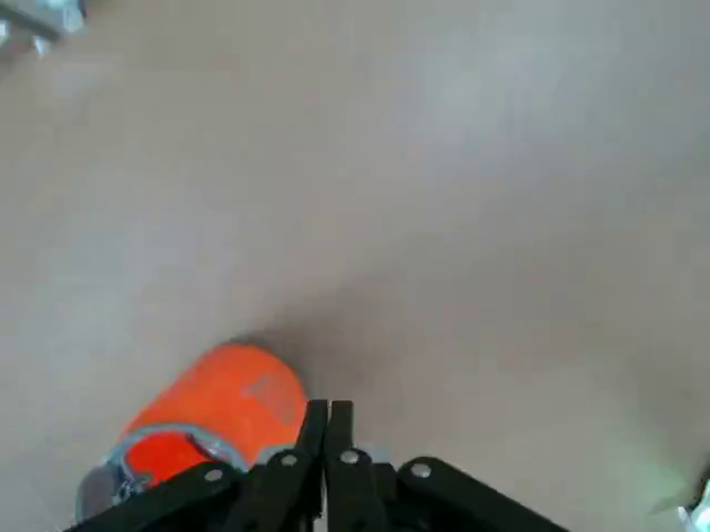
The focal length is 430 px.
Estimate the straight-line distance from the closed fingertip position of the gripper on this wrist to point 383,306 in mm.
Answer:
416

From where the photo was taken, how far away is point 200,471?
0.103 meters

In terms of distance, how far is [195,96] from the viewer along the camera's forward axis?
0.529 metres

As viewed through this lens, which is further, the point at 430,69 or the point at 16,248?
the point at 16,248

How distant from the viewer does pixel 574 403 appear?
56.9cm

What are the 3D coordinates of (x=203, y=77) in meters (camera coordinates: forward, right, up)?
(0.528, -0.189, 0.236)

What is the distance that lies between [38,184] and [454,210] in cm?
54.0

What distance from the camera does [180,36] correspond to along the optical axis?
50.8 cm

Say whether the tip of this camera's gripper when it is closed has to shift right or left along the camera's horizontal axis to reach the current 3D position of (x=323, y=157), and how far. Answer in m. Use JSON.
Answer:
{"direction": "left", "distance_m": 0.033}

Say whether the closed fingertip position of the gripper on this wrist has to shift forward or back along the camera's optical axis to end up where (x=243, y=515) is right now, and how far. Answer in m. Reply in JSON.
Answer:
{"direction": "back", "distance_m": 0.075}

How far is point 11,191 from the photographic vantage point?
0.560 m

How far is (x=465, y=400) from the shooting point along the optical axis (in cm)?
58.5

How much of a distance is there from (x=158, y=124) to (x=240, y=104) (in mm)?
105

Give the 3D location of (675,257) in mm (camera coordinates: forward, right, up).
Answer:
(534, 400, 13)

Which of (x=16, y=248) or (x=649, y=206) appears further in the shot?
(x=16, y=248)

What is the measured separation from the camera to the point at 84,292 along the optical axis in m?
0.599

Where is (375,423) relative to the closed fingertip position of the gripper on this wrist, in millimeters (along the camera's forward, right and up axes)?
(443, 35, -164)

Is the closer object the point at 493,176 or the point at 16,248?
the point at 493,176

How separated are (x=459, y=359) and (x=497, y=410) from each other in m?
0.090

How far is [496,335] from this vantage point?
56.6 centimetres

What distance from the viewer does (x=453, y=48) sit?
0.509m

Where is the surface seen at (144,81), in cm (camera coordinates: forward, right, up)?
(52.1, -25.9, 22.8)

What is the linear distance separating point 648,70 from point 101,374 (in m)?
0.813

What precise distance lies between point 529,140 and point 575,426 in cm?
38.3

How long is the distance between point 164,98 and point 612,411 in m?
0.705
